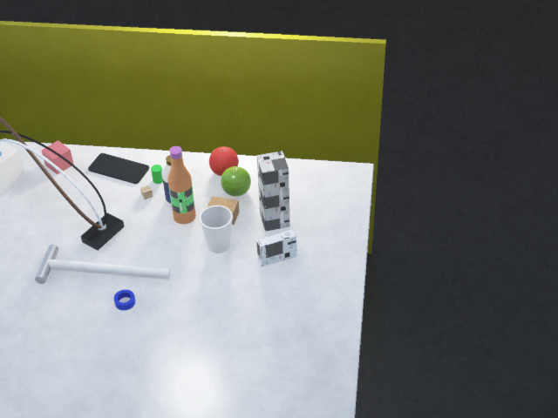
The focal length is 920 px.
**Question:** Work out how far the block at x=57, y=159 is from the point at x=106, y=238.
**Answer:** 0.32 m

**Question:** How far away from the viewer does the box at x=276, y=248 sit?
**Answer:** 2.27 m

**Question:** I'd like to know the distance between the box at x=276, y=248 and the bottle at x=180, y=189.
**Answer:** 0.29 m

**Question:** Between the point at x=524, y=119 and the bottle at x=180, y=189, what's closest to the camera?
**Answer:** The bottle at x=180, y=189

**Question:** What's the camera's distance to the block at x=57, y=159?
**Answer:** 2.54 m

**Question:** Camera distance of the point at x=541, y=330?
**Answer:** 3.02 m

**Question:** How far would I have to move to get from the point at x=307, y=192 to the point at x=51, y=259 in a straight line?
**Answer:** 0.69 m

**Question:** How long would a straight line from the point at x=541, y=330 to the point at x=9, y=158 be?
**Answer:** 1.76 m

